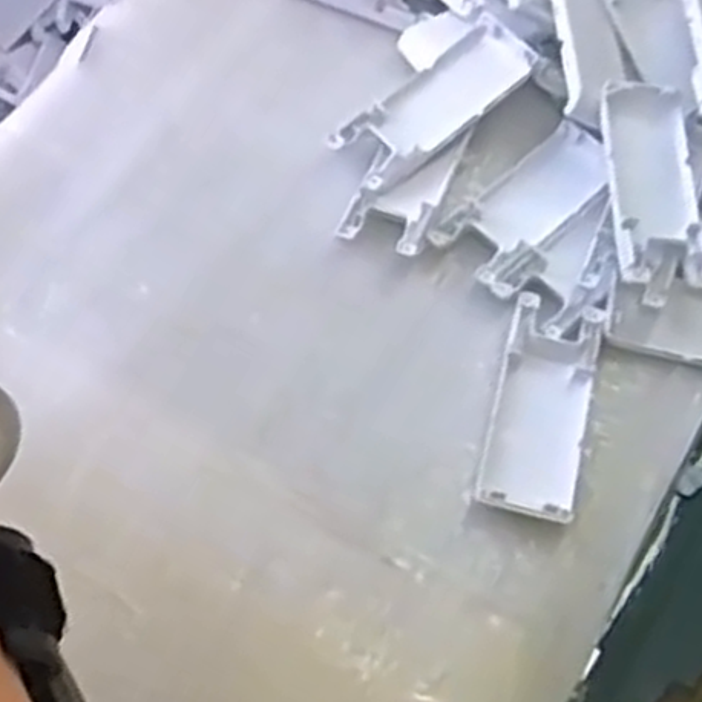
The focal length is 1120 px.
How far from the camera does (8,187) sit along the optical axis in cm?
52.0

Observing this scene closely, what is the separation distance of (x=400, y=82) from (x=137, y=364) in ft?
0.673

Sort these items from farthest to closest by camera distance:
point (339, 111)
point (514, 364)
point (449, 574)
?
point (339, 111) > point (514, 364) > point (449, 574)

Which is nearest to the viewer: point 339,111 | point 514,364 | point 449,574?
point 449,574

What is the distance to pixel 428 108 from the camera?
550 millimetres

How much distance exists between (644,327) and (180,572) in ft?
0.779

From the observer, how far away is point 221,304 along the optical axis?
1.644ft

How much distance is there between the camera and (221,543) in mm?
439

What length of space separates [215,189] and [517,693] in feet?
0.878

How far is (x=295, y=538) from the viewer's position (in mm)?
444

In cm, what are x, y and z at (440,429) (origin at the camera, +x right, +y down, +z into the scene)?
(3.8, 3.4, 48.2)

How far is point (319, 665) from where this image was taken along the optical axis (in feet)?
1.379

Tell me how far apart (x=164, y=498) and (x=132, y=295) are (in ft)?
0.330

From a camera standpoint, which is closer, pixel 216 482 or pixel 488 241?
pixel 216 482

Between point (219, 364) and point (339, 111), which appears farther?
point (339, 111)

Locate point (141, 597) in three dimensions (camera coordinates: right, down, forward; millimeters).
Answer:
(-80, 95, 428)

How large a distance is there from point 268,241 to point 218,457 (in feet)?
0.379

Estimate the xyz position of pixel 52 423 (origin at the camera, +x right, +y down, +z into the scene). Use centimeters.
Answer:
(-12.3, 3.0, 45.9)

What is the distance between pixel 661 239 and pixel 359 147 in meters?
0.148

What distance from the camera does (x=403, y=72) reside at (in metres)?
0.577

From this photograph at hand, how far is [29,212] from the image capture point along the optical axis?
0.515 m

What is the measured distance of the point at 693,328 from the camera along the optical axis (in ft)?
1.712
